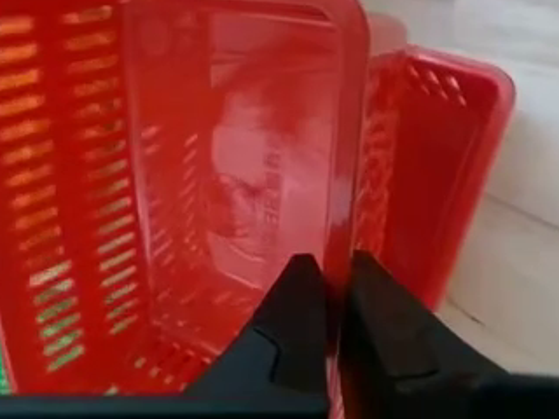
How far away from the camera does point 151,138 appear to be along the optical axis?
0.17 m

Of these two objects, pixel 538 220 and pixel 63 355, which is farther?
pixel 538 220

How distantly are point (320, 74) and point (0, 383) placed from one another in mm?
285

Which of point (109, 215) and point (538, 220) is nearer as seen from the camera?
point (109, 215)

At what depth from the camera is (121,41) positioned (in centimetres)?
15.8

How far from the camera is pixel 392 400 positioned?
0.205 feet

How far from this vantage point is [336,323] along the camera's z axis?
3.57 inches

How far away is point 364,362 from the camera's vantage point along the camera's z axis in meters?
0.07

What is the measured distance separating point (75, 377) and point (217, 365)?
4.82 inches

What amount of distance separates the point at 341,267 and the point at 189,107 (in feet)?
0.28

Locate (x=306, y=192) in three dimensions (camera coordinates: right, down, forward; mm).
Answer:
(7, -5, 157)

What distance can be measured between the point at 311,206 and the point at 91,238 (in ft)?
0.21

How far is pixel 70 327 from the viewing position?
6.55 inches

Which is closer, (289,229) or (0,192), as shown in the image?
(0,192)

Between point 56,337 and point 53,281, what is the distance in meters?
0.02

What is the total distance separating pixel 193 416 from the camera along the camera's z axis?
0.04m

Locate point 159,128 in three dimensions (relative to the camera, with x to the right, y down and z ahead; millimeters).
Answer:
(-35, -24, 165)

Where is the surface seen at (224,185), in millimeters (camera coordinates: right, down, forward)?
(-16, -7, 165)

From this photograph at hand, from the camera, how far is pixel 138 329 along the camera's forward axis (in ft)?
0.61

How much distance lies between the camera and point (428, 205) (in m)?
0.22

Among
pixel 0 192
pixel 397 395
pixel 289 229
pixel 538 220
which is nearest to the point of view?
pixel 397 395

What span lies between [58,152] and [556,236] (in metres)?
0.20

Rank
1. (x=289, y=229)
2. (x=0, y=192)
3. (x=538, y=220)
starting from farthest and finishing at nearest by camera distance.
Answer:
(x=538, y=220)
(x=289, y=229)
(x=0, y=192)
